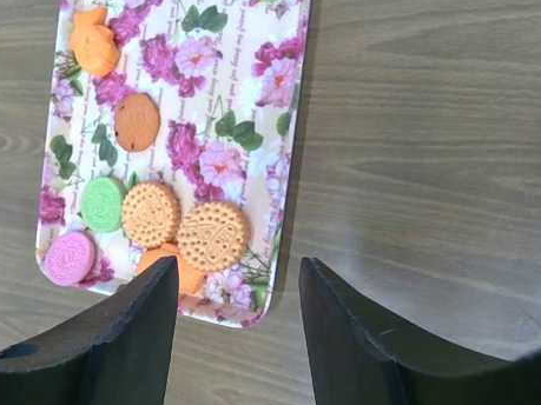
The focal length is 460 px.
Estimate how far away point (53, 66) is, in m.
0.397
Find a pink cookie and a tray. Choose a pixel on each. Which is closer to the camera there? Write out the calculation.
Pink cookie: at (71, 256), depth ≈ 36.3 cm
Tray: at (215, 53), depth ≈ 31.8 cm
Depths: 31.8 < 36.3
Closer: tray
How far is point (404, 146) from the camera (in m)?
0.267
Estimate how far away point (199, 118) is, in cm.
32.4
